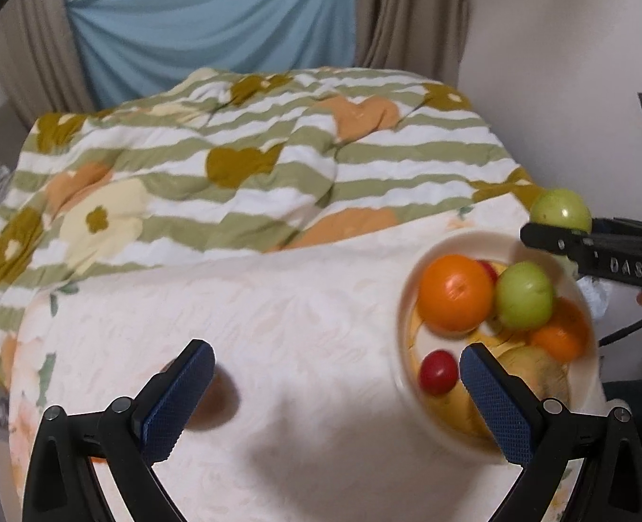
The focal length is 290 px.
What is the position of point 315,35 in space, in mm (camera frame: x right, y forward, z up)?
(-44, 1023, 1012)

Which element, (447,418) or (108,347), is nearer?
(447,418)

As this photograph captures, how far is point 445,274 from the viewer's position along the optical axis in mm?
187

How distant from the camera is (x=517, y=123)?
71.9 cm

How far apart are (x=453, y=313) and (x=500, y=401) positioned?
112 mm

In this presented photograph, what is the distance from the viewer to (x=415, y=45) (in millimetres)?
971

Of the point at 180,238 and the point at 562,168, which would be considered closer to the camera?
the point at 180,238

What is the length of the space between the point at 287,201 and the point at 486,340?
372 mm

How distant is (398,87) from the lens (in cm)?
80.6

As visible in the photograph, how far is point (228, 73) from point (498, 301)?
1.190 metres

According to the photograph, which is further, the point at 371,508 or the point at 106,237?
the point at 106,237

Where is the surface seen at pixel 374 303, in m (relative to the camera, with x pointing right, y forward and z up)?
(0.044, 0.235, -0.035)

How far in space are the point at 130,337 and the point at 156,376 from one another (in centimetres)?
18.9

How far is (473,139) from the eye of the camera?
64.3 centimetres

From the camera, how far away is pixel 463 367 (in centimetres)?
10.2

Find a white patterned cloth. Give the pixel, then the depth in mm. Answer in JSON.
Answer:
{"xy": [294, 311], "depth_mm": 234}

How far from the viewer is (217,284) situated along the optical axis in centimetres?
25.0

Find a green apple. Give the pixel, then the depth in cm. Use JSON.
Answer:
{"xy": [526, 294], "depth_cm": 16.1}

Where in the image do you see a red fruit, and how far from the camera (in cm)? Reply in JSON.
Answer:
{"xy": [438, 371], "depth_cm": 16.9}

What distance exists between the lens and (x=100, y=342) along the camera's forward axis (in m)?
0.217
